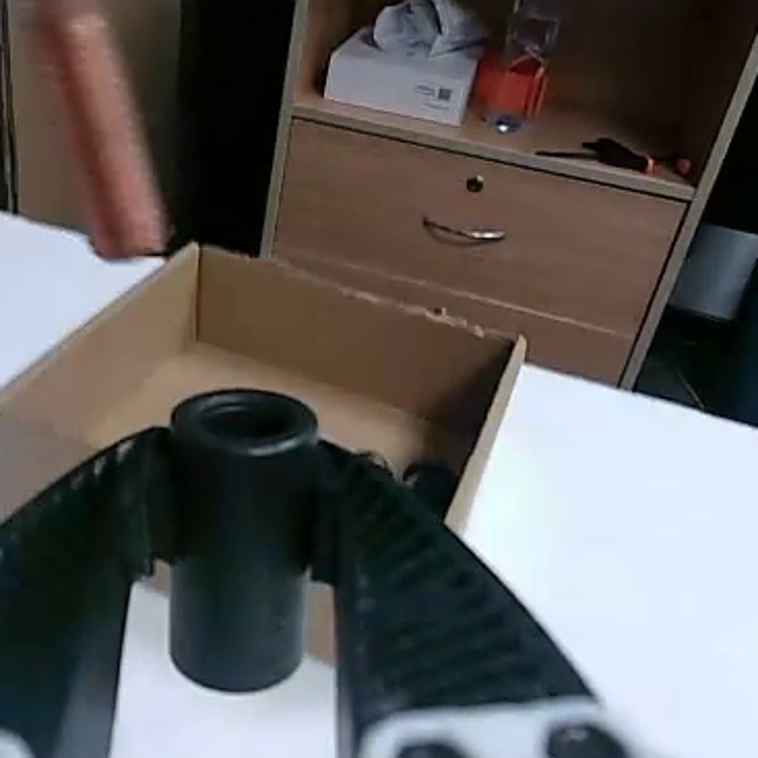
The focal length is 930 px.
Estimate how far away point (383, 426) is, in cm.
40.0
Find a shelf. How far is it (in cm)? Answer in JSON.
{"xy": [500, 139], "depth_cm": 116.9}
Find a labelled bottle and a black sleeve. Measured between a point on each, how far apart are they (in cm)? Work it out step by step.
Labelled bottle: at (525, 36), depth: about 115.8 cm
Black sleeve: at (242, 533), depth: about 12.3 cm
Offset in the image plane: about 50.1 cm
Depth offset = 115.8 - 12.3 = 103.5 cm
Distance = sqrt(offset in the image plane^2 + depth offset^2) = sqrt(50.1^2 + 103.5^2) = 115.0 cm
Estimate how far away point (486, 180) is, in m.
1.15
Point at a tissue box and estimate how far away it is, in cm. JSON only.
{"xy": [407, 85], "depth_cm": 119.7}
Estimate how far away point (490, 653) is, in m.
0.09
